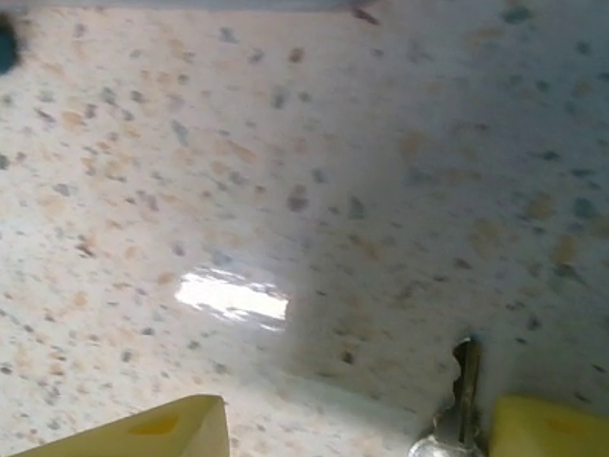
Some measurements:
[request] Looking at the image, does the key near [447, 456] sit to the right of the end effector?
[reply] Yes.
